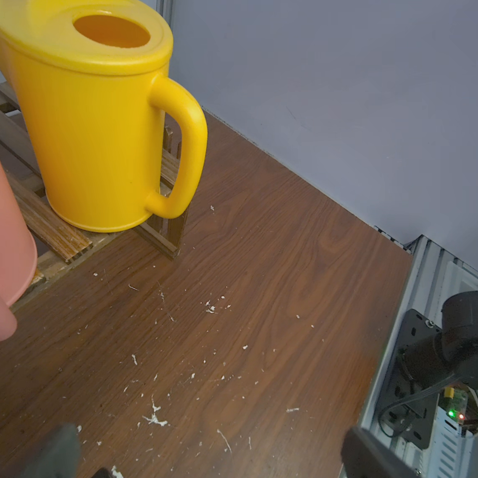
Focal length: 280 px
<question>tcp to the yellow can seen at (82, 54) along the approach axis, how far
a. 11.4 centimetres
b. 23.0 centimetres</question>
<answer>a.</answer>
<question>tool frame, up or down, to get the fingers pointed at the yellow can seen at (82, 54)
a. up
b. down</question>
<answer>a.</answer>
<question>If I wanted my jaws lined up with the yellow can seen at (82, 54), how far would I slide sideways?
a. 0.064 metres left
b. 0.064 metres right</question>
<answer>a.</answer>
